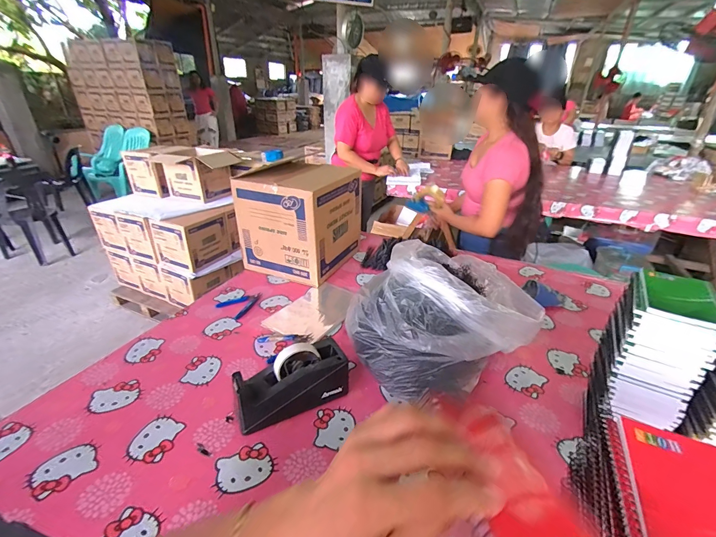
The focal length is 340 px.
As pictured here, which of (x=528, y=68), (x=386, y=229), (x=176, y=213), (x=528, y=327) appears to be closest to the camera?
(x=528, y=327)

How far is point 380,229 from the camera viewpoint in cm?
282.3

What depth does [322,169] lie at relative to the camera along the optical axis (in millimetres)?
1150

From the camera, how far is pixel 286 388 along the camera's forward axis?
0.59m

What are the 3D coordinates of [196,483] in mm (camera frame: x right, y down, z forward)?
(-247, 327, 515)

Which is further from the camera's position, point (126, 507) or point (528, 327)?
point (528, 327)

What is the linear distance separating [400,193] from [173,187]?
66.36 inches

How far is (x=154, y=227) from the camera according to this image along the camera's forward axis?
82.11 inches

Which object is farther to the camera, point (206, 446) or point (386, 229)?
point (386, 229)

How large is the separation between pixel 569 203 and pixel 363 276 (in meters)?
1.51

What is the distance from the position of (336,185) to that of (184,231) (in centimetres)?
148.8

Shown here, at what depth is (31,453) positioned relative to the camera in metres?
0.56

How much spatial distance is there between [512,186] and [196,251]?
6.086ft

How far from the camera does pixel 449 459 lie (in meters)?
0.20

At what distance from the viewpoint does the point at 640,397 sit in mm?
491

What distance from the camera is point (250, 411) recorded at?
0.57 meters

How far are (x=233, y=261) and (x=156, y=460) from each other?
1.98m

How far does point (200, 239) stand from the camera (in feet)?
7.10

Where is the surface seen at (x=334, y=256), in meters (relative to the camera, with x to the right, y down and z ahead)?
(-0.074, -0.040, 1.084)

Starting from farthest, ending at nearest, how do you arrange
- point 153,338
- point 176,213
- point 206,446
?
1. point 176,213
2. point 153,338
3. point 206,446

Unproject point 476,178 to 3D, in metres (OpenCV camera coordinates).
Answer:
(0.466, -0.355, 1.332)

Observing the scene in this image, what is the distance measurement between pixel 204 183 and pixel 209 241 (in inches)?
20.85

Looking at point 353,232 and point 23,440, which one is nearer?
point 23,440
